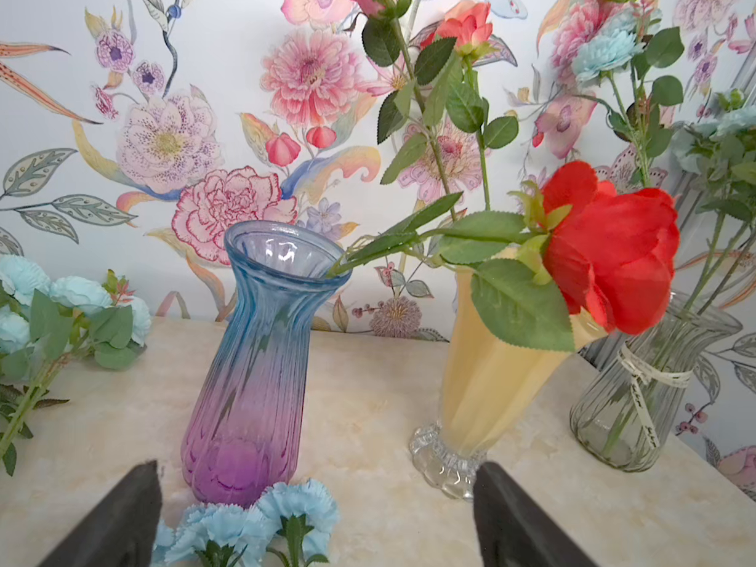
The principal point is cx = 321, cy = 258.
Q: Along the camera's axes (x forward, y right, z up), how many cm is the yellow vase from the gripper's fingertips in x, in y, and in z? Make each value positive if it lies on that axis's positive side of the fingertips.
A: (28.3, 16.0, -5.5)
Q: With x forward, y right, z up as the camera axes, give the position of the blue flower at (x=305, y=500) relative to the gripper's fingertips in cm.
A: (22.5, -1.0, -12.8)
